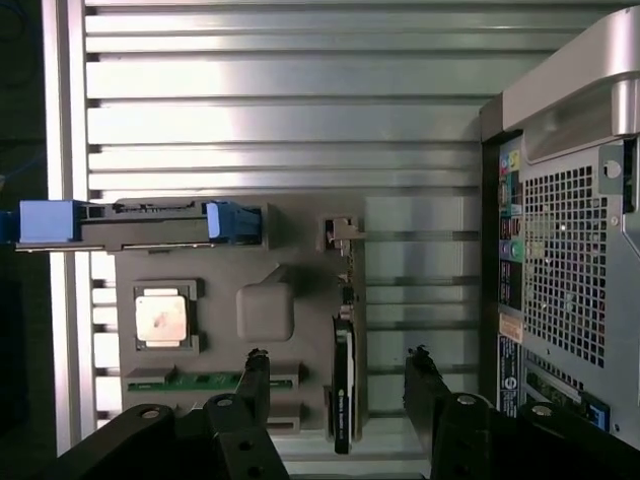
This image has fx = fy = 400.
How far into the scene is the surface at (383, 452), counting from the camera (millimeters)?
355 millimeters.
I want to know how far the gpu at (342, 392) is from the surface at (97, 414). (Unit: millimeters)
238 millimeters.
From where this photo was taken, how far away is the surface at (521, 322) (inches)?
11.7 inches.
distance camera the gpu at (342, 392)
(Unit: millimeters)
275 millimeters.
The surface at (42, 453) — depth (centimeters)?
123.8 centimeters.
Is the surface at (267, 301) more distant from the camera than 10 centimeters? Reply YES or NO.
YES.
